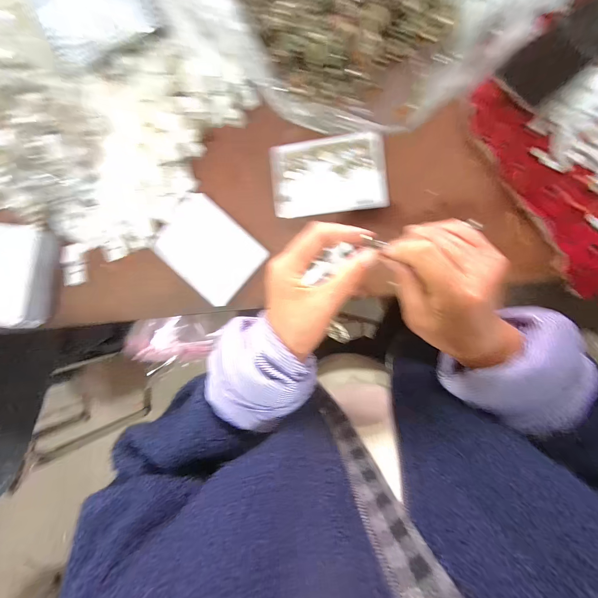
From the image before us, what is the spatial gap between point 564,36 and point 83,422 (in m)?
1.792

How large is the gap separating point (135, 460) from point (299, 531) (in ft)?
0.658

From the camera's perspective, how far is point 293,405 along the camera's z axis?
0.843ft

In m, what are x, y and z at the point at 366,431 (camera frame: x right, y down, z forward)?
(0.070, 0.137, 0.284)

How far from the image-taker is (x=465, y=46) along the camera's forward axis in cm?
32.8

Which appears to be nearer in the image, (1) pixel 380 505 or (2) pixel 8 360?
(1) pixel 380 505

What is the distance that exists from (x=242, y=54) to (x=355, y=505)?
1.596 feet

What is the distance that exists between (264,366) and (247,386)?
0.027m

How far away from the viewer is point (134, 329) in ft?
2.643

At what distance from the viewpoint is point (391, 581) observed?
0.162 metres

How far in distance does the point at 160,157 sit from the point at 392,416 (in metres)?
0.422

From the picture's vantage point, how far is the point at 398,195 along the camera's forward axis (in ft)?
1.150

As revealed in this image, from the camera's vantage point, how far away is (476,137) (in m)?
0.330

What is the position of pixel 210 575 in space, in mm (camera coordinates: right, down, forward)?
(-52, 163, 162)

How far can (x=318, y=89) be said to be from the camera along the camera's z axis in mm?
346

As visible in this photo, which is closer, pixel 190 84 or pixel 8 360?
pixel 190 84

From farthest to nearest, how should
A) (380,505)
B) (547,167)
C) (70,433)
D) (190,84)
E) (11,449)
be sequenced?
(70,433)
(11,449)
(190,84)
(547,167)
(380,505)

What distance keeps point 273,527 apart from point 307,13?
0.491 meters

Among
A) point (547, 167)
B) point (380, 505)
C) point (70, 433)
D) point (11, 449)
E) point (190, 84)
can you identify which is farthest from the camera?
point (70, 433)

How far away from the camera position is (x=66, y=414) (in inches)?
44.64

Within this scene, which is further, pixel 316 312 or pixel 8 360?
pixel 8 360

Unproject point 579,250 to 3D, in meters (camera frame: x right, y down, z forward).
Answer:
(0.318, -0.055, 0.312)

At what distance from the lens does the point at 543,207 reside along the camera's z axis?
0.321 meters
